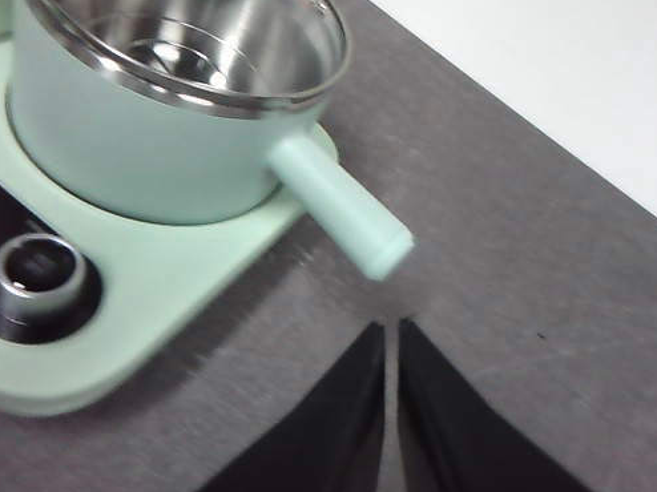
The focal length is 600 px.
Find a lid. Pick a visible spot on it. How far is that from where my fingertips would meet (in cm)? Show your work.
Where the fingertips would meet: pixel (393, 341), depth ≈ 12.3 cm
Lid: pixel (189, 12), depth ≈ 33.6 cm
Forward = object depth - fingertip depth = 33.6 - 12.3 = 21.3 cm
Right of the fingertips ≈ -11.2 cm
Down from the fingertips ≈ -13.3 cm
Distance = √(forward² + right² + down²) = √(21.3² + (-11.2)² + (-13.3)²) = 27.5 cm
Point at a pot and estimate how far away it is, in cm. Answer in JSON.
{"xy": [181, 53], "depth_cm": 35.1}
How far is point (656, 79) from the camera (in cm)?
64.2
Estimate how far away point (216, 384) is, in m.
0.33
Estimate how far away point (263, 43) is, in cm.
34.7
